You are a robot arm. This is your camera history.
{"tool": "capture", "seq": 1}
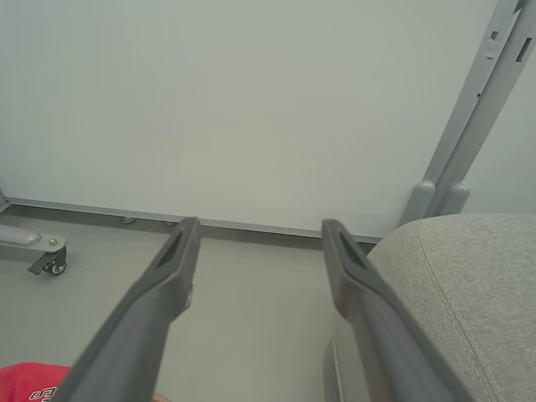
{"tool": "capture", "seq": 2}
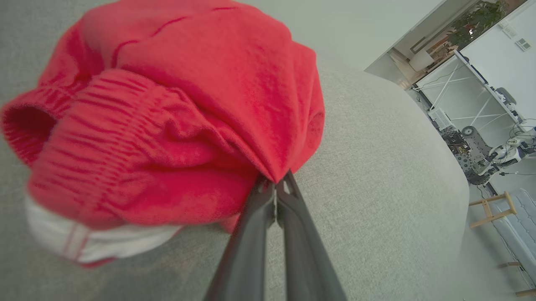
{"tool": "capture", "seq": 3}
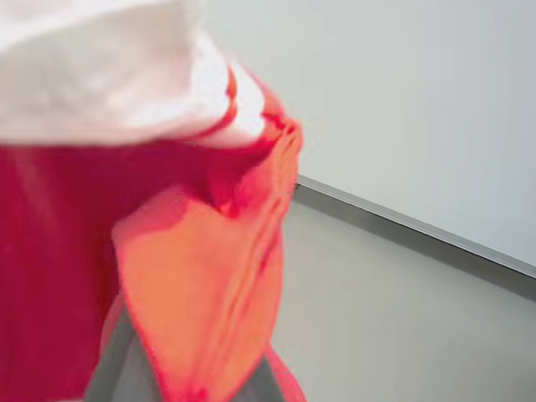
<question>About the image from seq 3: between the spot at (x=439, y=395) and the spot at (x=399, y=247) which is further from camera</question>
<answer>the spot at (x=399, y=247)</answer>
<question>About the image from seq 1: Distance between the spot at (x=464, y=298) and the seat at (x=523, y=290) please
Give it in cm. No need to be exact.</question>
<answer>4 centimetres</answer>
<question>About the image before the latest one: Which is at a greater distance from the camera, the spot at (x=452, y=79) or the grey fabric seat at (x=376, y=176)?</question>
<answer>the spot at (x=452, y=79)</answer>
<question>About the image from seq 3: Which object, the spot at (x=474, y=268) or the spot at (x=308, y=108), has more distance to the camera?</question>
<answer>the spot at (x=474, y=268)</answer>
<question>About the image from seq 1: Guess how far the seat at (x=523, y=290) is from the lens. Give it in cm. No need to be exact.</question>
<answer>25 centimetres</answer>
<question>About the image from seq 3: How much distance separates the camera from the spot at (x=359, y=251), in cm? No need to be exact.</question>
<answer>72 centimetres</answer>
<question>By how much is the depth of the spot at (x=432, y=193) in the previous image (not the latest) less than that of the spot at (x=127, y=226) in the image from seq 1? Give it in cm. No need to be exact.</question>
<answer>41 centimetres</answer>
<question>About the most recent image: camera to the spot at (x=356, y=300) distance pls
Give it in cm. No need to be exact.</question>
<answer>64 centimetres</answer>
